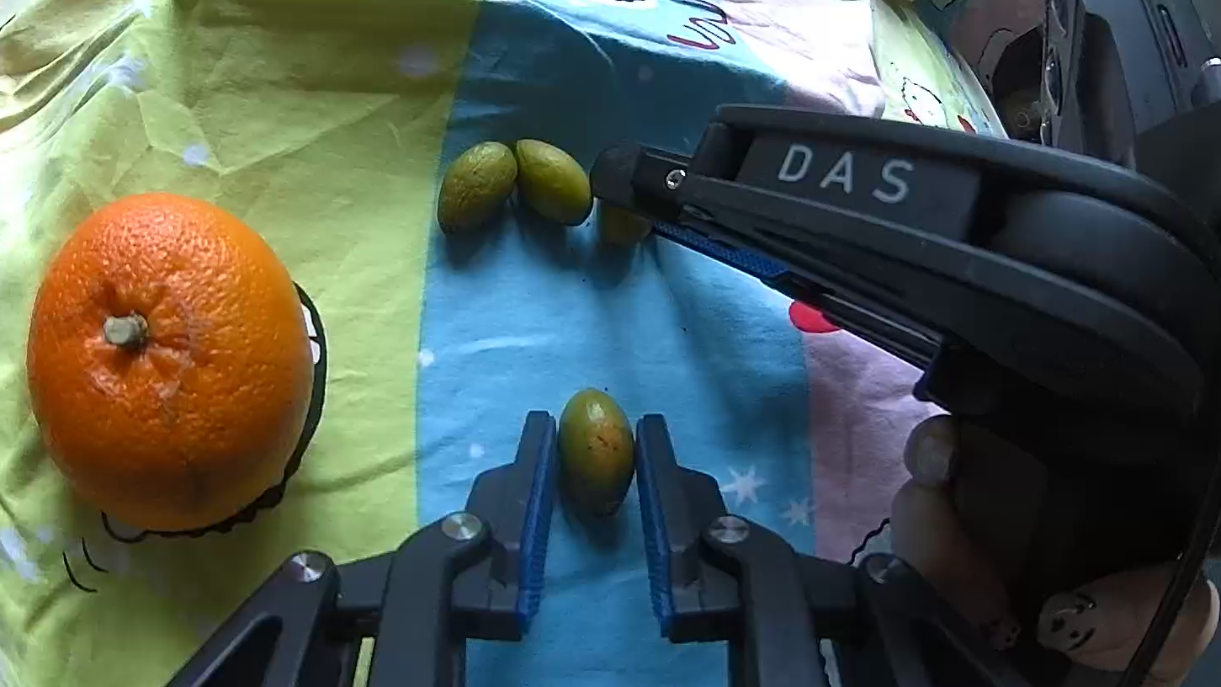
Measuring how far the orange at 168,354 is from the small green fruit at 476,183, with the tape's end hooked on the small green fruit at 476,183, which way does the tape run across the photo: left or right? Left.
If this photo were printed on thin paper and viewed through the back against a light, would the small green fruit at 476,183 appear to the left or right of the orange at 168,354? Left.
